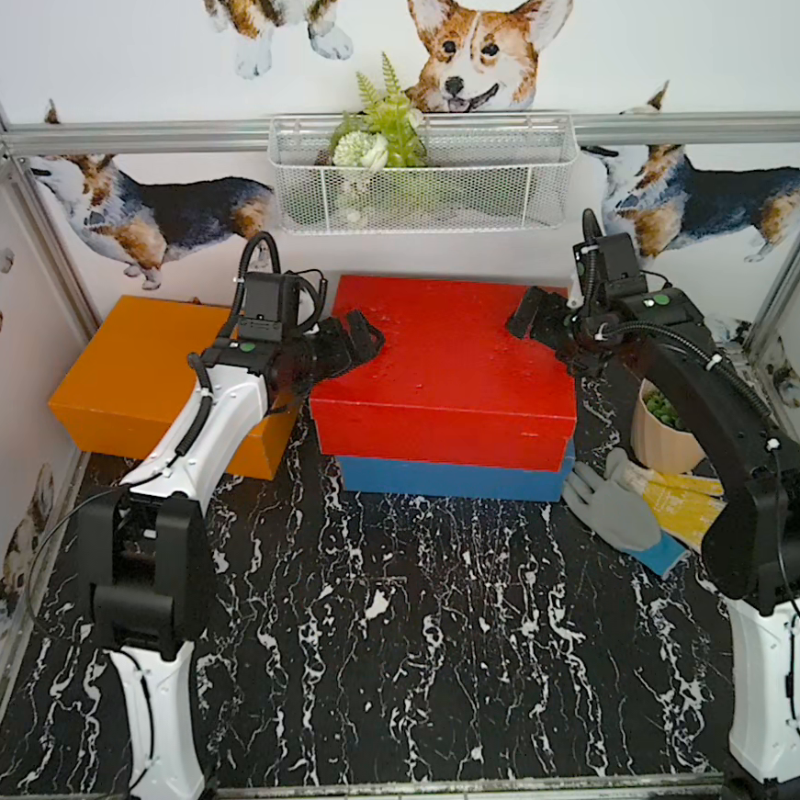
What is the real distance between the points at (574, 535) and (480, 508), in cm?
14.1
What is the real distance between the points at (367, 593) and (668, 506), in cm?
46.0
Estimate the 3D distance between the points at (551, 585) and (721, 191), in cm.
65.2
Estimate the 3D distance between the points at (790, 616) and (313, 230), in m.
0.706
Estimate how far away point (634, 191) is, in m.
1.055
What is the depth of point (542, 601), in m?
0.938
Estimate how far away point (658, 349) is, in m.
0.663
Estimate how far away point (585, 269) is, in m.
0.758
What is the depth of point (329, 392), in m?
0.866
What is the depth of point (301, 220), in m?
0.915
